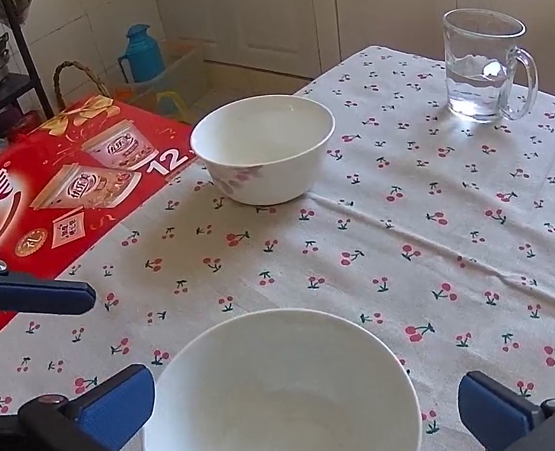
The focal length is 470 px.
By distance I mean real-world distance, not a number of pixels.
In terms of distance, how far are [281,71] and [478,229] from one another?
1414mm

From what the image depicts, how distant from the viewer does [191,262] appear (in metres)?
0.347

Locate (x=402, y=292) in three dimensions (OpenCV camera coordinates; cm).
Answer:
(8.1, 4.3, 29.8)

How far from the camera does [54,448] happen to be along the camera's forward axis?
6.9 centimetres

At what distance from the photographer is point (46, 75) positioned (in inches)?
60.16

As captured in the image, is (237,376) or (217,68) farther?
(217,68)

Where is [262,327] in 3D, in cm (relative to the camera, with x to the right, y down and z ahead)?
(-0.7, 4.6, 21.0)

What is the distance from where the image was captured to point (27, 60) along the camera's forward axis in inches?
45.30

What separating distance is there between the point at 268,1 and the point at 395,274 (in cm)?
138.5

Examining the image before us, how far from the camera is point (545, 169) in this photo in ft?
1.207

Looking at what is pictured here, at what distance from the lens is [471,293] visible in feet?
0.943

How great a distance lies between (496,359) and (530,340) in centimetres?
2.8

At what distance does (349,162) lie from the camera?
1.332ft

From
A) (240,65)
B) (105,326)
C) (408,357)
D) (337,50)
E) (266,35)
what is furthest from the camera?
(240,65)

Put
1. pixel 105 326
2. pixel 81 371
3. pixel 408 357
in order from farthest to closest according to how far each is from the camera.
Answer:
1. pixel 105 326
2. pixel 81 371
3. pixel 408 357

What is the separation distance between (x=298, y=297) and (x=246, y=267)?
0.047m

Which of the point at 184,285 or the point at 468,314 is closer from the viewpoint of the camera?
the point at 468,314

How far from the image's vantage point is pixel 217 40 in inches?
67.87

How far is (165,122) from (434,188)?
34.2 cm

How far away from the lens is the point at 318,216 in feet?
1.183

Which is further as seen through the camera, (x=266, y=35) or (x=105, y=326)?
(x=266, y=35)

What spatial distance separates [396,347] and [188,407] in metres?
0.131

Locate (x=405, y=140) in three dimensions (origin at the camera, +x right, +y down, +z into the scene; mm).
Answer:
(116, -79, 422)
